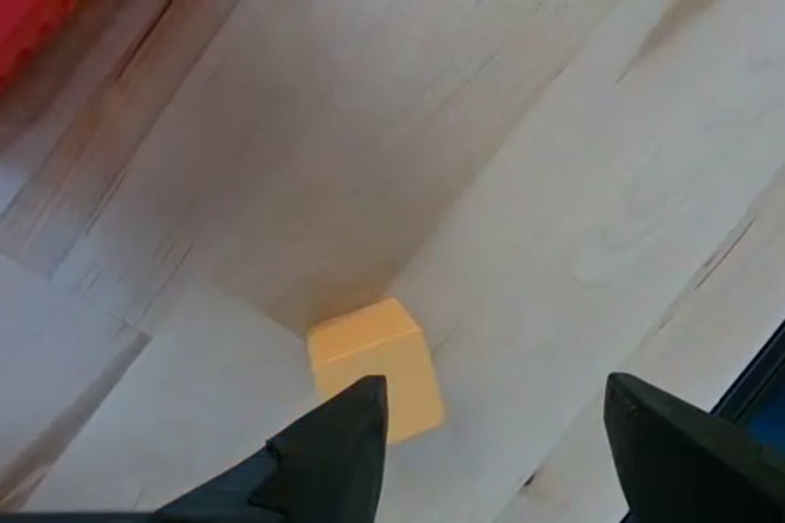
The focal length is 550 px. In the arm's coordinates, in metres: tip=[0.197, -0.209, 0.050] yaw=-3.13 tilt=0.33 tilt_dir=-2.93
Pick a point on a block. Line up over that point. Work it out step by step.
Block: at (367, 343)
Going straight down, the gripper lands at: (421, 313)
Gap right in the picture ≈ -0.022 m
Gap up in the picture ≈ 0.002 m
Picture right, in the arm's axes = (cos(yaw), sin(yaw)) = (cos(-3.13), sin(-3.13)) = (-1.000, -0.012)
Picture up, in the arm's axes = (-sin(yaw), cos(yaw)) = (0.012, -1.000)
Move = gap right * picture right + gap up * picture up = -0.022 * (-1.000, -0.012) + 0.002 * (0.012, -1.000) = (0.022, -0.002) m
Target = tip + move = (0.197, -0.209) + (0.022, -0.002) = (0.219, -0.211) m
Length of the move = sqrt(0.022^2 + (-0.002)^2) = 0.022 m
Lined up before the move (within 0.02 m)? 0.022 >= 0.02, so no
